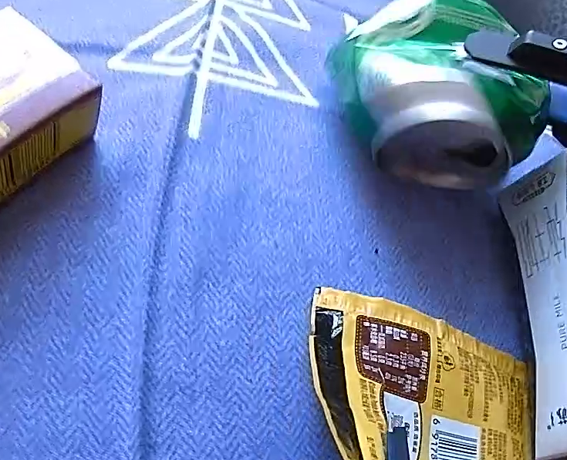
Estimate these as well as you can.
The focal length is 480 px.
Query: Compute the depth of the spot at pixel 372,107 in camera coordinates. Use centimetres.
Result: Somewhere near 17.4 centimetres.
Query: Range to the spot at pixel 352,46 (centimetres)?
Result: Maybe 18.7 centimetres.
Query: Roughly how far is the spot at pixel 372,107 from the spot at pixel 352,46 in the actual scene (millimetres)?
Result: Just about 34 millimetres.
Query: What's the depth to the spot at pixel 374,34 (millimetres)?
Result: It's 182 millimetres away.
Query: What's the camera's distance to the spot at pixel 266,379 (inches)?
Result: Around 5.0 inches.
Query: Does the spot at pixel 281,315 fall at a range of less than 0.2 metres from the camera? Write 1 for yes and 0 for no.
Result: 1
